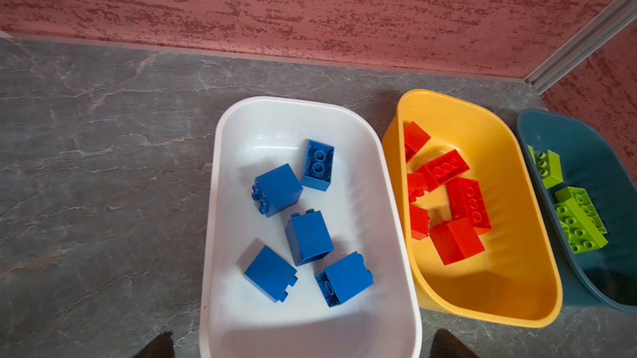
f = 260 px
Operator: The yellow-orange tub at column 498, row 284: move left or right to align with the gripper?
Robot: left
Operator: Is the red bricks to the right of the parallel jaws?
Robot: yes
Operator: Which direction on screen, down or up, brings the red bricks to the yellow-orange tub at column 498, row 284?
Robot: down
